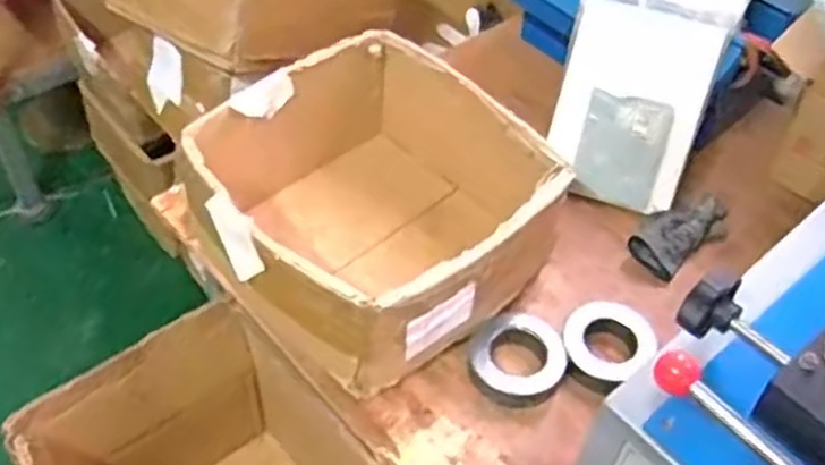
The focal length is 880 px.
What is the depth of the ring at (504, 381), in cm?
98.3
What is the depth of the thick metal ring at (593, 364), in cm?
99.7
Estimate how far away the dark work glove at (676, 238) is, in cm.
111.6
